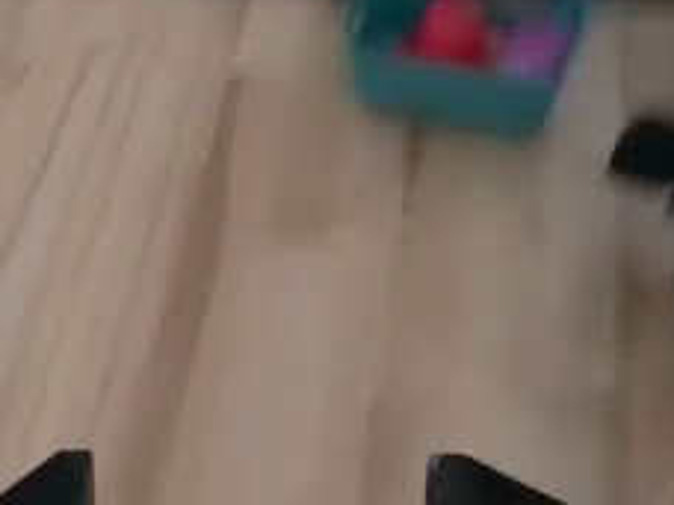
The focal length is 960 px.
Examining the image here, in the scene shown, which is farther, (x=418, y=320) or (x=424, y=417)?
(x=418, y=320)

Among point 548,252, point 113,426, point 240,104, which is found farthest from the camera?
point 240,104

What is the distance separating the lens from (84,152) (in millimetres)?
692

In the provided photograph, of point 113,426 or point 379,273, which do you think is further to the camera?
point 379,273

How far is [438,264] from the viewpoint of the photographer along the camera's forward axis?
2.081 ft

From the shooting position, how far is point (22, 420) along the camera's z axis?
555 millimetres

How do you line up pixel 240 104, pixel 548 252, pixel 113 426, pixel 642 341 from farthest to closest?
pixel 240 104
pixel 548 252
pixel 642 341
pixel 113 426

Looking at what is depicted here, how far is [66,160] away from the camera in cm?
68.8

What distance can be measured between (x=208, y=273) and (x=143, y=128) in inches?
5.74

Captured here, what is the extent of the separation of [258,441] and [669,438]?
8.98 inches

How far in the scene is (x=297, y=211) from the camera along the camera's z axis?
25.97 inches

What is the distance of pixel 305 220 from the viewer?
656 mm

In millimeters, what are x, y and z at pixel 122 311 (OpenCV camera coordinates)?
(-139, 38, 607)

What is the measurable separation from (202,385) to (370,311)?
11.6cm

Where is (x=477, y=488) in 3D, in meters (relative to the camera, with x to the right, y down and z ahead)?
(0.013, 0.023, 0.096)

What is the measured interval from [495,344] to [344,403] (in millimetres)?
100

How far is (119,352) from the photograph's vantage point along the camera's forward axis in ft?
1.926

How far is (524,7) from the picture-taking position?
728 millimetres

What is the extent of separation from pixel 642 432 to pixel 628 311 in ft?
0.270

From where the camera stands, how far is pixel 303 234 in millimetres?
647

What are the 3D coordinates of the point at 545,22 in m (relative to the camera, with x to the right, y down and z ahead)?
(0.135, -0.153, 0.691)

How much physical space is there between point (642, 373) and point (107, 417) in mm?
314
